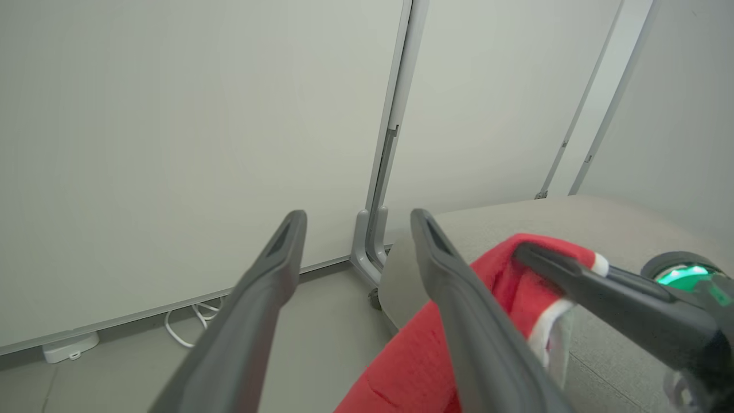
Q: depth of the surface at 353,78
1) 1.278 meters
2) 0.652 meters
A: 2)
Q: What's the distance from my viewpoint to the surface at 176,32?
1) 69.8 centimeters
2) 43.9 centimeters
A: 2)
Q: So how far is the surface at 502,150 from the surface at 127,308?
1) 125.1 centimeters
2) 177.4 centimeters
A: 1)
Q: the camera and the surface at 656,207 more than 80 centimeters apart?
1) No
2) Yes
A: 2)
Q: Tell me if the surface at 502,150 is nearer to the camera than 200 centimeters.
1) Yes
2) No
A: 1)
